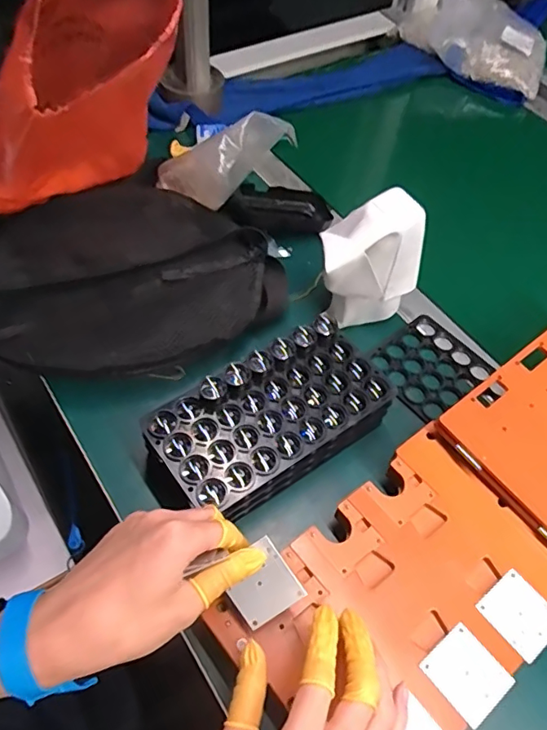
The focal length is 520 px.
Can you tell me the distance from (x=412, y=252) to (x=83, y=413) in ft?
1.104

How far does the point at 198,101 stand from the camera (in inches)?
27.96

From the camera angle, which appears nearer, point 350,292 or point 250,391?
point 250,391

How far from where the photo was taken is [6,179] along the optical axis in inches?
19.51

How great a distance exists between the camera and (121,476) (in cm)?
47.5

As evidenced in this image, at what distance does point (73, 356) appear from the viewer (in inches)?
19.27

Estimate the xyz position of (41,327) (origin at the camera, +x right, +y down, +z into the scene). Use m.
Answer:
(-0.223, -0.033, 0.496)

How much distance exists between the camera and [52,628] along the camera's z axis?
0.885 ft

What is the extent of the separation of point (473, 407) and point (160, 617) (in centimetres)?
29.4

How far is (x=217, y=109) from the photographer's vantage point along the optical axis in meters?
0.715

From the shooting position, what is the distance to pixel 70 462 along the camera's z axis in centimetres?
91.0

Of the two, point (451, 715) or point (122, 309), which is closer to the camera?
point (451, 715)

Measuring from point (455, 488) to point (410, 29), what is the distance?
0.812 meters

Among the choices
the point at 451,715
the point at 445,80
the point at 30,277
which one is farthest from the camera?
the point at 445,80

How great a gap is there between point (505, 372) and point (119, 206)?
1.347 ft

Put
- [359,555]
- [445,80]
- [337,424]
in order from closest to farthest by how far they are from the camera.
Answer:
[359,555] → [337,424] → [445,80]

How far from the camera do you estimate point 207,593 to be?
30.7 centimetres

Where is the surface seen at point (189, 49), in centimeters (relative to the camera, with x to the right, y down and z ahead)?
(-10.7, -39.2, 68.6)

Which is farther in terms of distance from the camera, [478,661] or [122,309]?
[122,309]

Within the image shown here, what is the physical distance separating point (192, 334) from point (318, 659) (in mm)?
317

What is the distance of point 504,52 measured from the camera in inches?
32.64

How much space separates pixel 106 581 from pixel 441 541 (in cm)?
24.6

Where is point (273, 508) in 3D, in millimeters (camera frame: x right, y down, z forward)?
(0, 124, 432)
